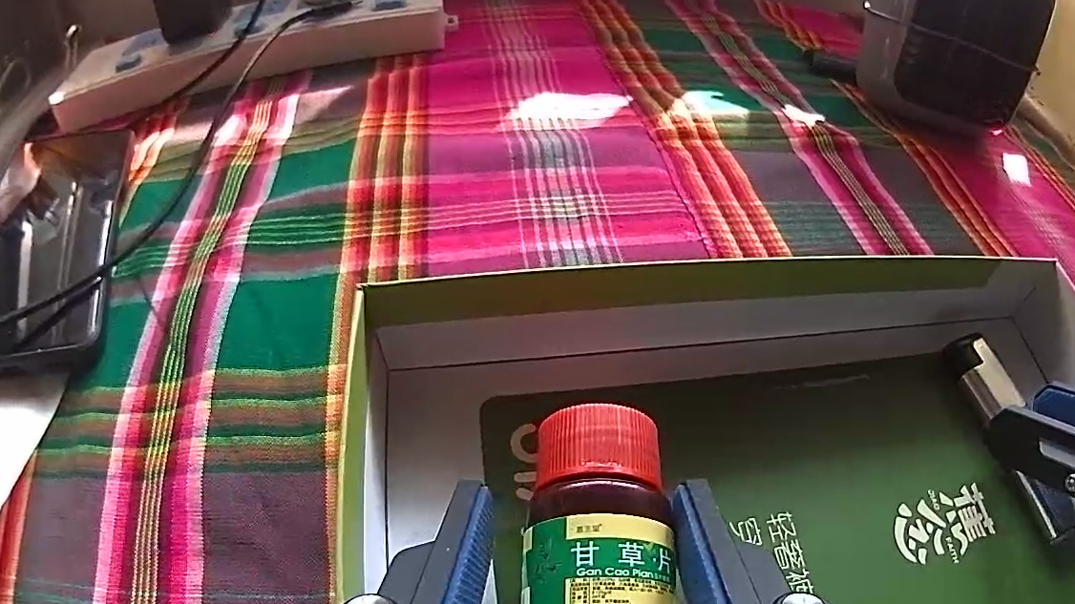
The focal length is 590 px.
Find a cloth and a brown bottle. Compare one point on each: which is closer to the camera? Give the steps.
Cloth: pixel (581, 125), depth ≈ 24.8 cm
Brown bottle: pixel (598, 542), depth ≈ 10.1 cm
Depths: 10.1 < 24.8
Closer to the camera: brown bottle
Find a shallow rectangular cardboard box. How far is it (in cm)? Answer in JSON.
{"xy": [433, 344], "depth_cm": 15.2}
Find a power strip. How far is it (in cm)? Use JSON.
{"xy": [396, 12], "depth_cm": 26.8}
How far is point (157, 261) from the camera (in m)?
0.181
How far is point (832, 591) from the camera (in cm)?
13.1
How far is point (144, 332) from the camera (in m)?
0.162
